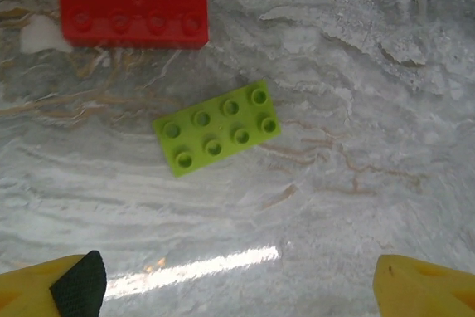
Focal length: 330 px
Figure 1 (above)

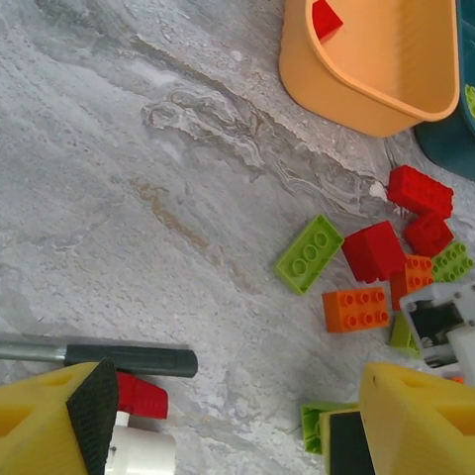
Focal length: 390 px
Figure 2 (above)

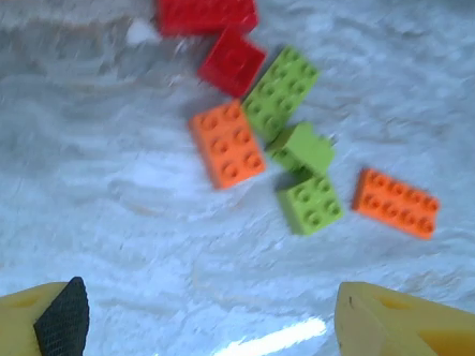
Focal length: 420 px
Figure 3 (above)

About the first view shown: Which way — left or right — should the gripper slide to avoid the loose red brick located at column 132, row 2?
right

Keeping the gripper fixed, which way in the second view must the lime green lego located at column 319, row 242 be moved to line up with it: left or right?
left

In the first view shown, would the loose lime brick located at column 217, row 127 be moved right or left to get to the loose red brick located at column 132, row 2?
left

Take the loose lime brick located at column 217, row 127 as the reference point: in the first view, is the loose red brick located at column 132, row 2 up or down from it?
up

